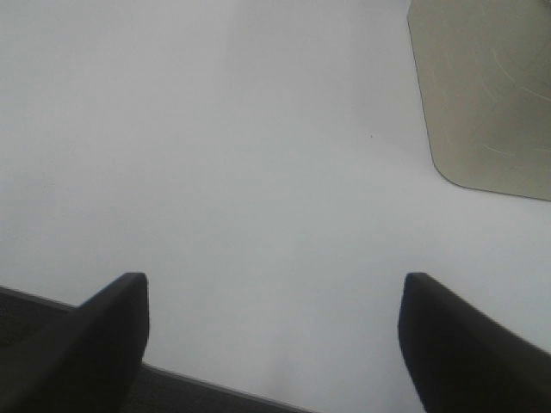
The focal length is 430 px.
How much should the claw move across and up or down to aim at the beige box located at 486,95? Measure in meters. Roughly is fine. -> 0.18 to the right, 0.02 up
